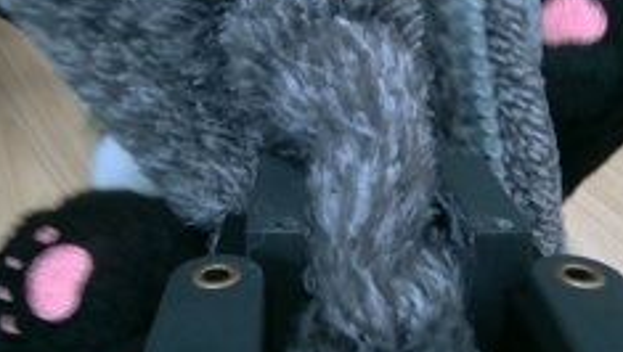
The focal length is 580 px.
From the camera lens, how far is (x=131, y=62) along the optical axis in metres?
0.096

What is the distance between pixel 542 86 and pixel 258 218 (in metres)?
0.054

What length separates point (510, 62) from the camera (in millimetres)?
95

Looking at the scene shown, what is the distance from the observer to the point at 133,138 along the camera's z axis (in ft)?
0.332

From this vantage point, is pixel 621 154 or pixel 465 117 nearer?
pixel 465 117

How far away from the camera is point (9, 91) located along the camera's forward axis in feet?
1.010

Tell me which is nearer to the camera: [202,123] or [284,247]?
[284,247]

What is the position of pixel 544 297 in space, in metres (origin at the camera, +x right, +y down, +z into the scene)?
(0.027, 0.014, 0.068)

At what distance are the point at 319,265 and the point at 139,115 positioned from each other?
0.044m

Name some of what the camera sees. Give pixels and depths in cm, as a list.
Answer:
- grey cloth (287, 3): 8.4 cm

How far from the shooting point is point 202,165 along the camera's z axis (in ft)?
0.333

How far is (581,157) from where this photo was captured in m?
0.123

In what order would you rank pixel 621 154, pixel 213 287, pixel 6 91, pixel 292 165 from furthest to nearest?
1. pixel 6 91
2. pixel 621 154
3. pixel 292 165
4. pixel 213 287

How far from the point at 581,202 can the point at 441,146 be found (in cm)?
15.1

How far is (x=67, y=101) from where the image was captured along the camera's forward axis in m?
0.296

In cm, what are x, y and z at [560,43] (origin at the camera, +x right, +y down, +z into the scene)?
(5.4, -2.9, 12.2)

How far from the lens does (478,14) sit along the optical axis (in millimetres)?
92
